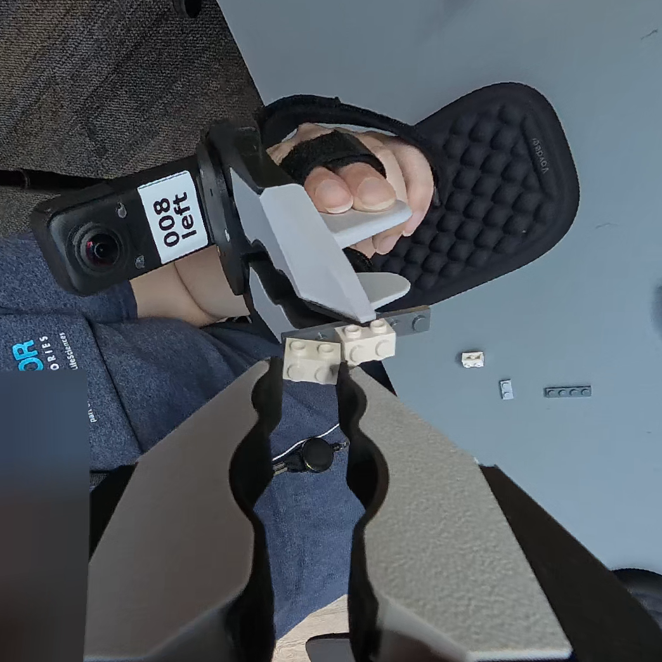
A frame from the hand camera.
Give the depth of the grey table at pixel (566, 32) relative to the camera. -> 37.8 centimetres.
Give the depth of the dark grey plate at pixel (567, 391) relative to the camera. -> 40.9 centimetres.
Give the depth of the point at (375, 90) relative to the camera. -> 43.3 centimetres.
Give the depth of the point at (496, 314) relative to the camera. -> 42.2 centimetres.
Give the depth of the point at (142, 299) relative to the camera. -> 44.8 centimetres.
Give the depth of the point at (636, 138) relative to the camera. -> 37.0 centimetres.
